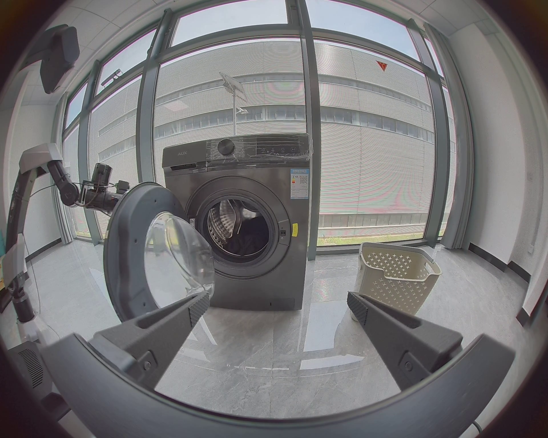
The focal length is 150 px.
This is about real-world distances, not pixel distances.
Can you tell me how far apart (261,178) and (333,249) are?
1028 millimetres

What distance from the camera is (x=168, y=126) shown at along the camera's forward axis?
3.344 ft

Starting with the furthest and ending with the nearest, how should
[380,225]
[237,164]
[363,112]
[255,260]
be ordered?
[380,225] > [363,112] > [255,260] > [237,164]

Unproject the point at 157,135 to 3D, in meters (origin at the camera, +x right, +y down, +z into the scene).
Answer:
(-1.090, -0.775, 1.041)

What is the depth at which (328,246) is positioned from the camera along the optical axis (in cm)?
129.2

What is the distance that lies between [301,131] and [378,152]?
65.8 cm

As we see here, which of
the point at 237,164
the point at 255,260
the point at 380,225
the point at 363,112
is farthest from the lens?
the point at 380,225

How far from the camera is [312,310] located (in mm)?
708

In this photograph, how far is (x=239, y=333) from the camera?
583 millimetres

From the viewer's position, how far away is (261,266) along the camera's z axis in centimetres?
62.4

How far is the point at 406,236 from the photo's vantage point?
4.183 ft

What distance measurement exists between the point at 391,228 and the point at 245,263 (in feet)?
4.747

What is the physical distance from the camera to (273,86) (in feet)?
3.049

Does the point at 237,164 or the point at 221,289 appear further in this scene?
the point at 221,289

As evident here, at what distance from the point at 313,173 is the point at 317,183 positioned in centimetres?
7.7

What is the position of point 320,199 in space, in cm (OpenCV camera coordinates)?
(36.3, -15.2, 114.6)

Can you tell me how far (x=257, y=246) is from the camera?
0.694 meters

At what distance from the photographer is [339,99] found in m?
0.868

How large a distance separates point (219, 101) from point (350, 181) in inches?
48.90

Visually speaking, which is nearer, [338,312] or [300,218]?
[300,218]

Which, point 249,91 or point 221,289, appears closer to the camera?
point 221,289

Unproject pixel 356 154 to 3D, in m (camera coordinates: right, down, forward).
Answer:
(0.644, -0.506, 1.019)

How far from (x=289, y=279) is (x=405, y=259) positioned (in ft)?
2.095
